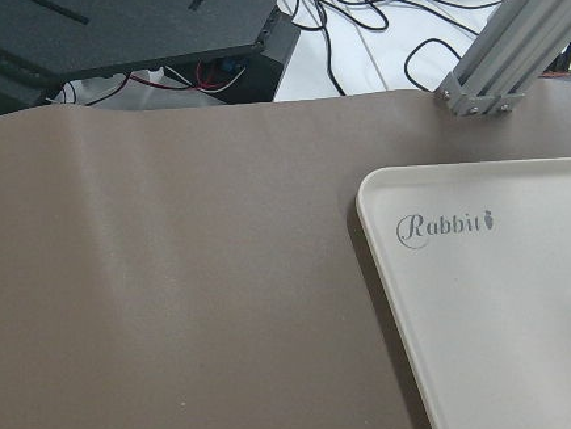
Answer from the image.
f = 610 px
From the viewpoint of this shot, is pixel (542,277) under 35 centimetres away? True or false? False.
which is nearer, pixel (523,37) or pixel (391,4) I'd say pixel (523,37).
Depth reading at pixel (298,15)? Close to 70.6 centimetres.
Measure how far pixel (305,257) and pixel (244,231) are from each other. I get 4.4 centimetres.
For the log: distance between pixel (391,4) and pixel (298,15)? My estimate is 13.4 centimetres.
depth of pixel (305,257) Its depth is about 41.5 centimetres.
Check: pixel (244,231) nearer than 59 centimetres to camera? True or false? True.
